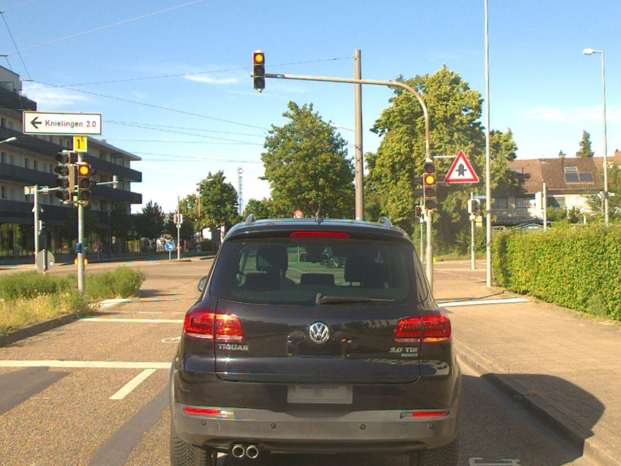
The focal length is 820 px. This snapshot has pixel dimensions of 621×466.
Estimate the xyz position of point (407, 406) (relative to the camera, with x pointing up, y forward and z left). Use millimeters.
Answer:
(-953, 4721, -559)

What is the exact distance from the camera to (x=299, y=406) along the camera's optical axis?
15.1ft

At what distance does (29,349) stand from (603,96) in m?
25.9

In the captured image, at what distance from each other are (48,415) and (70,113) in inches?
522

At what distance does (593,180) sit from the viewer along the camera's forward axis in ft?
235

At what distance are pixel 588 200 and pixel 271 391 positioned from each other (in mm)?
61139

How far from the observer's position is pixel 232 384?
4723 mm

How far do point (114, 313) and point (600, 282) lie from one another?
9.62 metres

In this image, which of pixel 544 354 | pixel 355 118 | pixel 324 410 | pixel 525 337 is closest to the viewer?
pixel 324 410

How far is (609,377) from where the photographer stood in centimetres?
850

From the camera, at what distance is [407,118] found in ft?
166

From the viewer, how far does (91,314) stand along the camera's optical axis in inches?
655

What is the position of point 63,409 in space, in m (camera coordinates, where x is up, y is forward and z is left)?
(-1.52, 7.51, 2.24)

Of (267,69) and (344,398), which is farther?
(267,69)

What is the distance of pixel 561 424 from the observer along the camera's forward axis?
6.81 metres

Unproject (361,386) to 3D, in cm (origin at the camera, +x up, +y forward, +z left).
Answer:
(-83, 464, -29)

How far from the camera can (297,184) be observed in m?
67.7

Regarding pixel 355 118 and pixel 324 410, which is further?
pixel 355 118

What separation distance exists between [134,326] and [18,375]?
17.3ft

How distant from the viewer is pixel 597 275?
47.8ft

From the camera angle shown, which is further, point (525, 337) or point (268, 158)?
point (268, 158)

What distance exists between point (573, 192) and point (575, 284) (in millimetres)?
58795

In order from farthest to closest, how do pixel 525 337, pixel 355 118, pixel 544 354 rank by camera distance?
1. pixel 355 118
2. pixel 525 337
3. pixel 544 354
